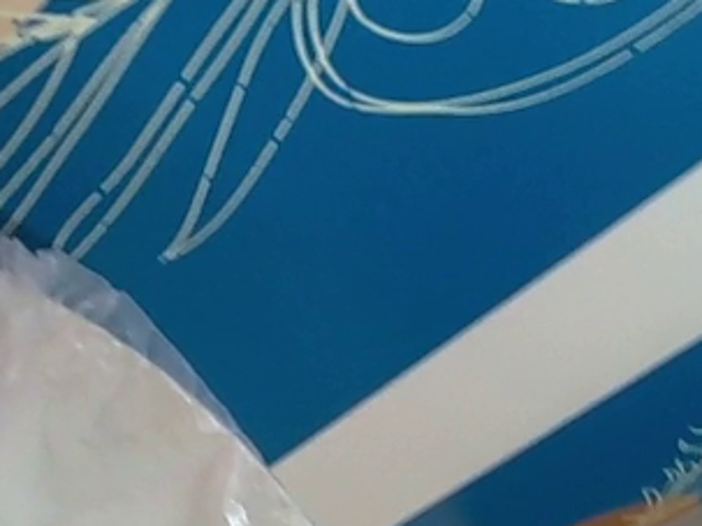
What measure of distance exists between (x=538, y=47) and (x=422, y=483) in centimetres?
26.3

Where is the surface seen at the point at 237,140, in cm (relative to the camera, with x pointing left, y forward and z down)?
(3.2, 25.6, -3.4)

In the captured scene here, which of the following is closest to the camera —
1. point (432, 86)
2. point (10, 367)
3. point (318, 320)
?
point (10, 367)

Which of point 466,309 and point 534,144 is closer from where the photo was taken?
point 534,144

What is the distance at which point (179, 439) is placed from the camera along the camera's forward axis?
25.6cm

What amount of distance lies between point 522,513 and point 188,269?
1.096 feet

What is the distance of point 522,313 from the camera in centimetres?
37.2

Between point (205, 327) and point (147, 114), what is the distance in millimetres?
96

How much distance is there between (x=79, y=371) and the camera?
24.3cm

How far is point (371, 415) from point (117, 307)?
7.02 inches

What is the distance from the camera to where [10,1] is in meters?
0.204

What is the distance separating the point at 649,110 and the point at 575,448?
0.795 ft

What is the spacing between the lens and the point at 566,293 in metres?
0.373

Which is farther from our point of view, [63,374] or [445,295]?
[445,295]

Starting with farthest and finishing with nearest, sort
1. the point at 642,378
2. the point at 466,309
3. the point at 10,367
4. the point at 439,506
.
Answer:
the point at 439,506 → the point at 642,378 → the point at 466,309 → the point at 10,367

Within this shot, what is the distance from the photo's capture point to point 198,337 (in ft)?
1.034

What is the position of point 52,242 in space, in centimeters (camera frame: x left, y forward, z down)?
(8.7, 26.1, -0.6)

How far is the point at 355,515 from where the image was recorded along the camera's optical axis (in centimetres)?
47.2

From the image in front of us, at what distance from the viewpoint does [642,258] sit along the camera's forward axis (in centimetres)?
37.0

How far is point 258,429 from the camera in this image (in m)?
0.375

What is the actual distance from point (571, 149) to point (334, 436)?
0.544 feet

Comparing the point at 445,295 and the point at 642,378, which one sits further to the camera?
the point at 642,378

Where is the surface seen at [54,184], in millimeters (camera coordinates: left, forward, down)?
(81, 245, -21)
